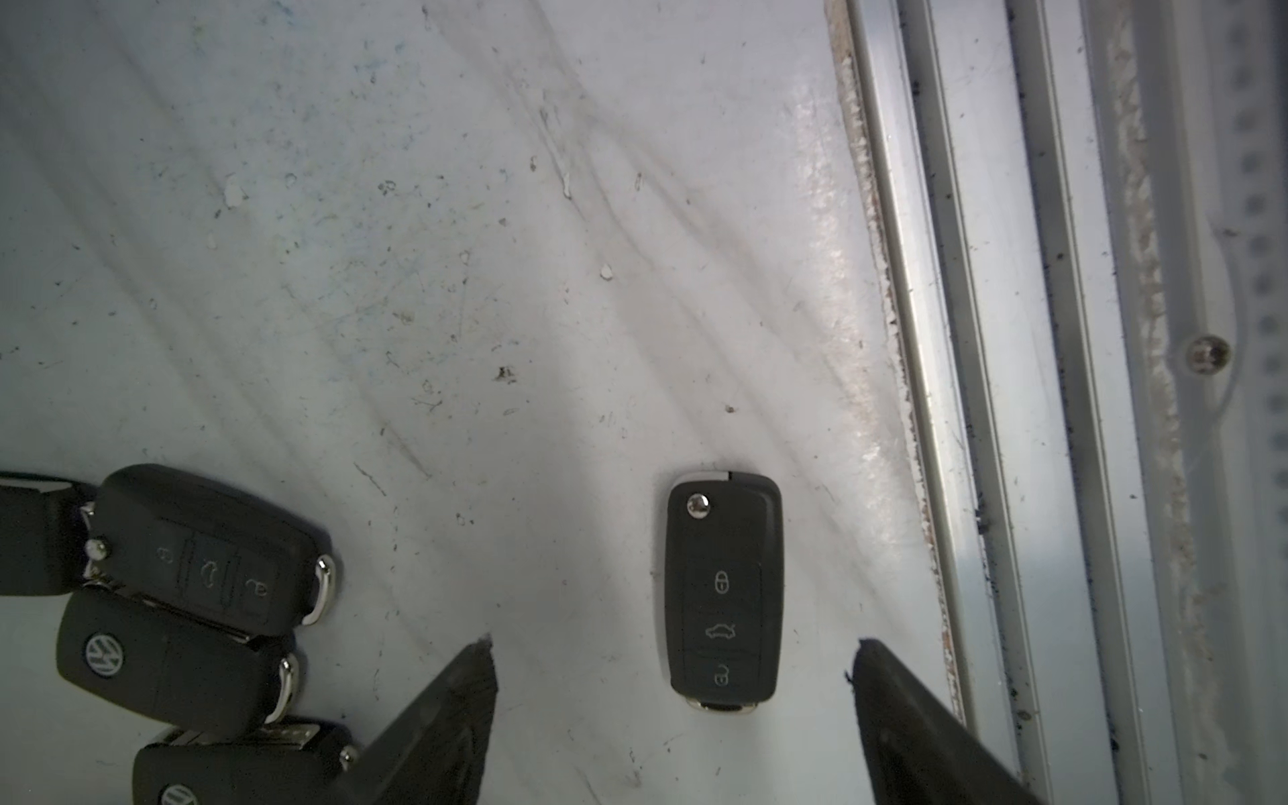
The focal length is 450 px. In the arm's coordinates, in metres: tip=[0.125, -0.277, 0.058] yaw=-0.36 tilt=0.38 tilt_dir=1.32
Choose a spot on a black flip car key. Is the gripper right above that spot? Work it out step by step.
Black flip car key: pixel (722, 507)
Spot straight below the gripper: (667, 584)
Offset right in the picture ~ 0.014 m
Offset up in the picture ~ 0.021 m
Picture right, in the arm's axes = (cos(yaw), sin(yaw)) = (cos(-0.36), sin(-0.36)) = (0.936, -0.352)
Picture up, in the arm's axes = (-sin(yaw), cos(yaw)) = (0.352, 0.936)
Move = offset right * picture right + offset up * picture up = 0.014 * (0.936, -0.352) + 0.021 * (0.352, 0.936) = (0.020, 0.015) m
Target = tip + move = (0.125, -0.277) + (0.020, 0.015) = (0.145, -0.262) m
Length of the move = sqrt(0.020**2 + 0.015**2) = 0.025 m
Lined up (within 0.02 m)? 0.025 >= 0.02, so no
